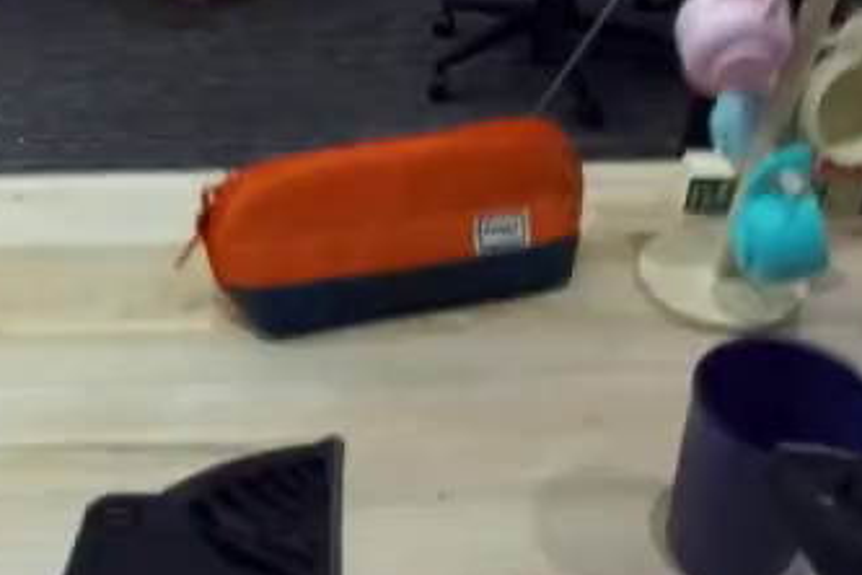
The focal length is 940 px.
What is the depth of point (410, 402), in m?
0.535
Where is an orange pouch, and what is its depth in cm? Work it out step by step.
Location: (374, 229)
Opposite edges: (211, 258), (581, 194)
Apparent span = √((581 - 211)² + (258 - 194)²) = 375 px
Physical span ≈ 23.1 cm
Distance from the camera = focal length · physical span / apparent span = 940 · 23.1 / 375 = 57.9 cm
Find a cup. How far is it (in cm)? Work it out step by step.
Location: (777, 394)
Opposite edges: (673, 558), (828, 353)
Apparent span = √((828 - 673)² + (558 - 353)²) = 257 px
Physical span ≈ 11.6 cm
Distance from the camera = focal length · physical span / apparent span = 940 · 11.6 / 257 = 42.4 cm
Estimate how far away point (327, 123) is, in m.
2.651
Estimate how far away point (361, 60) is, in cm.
292.2
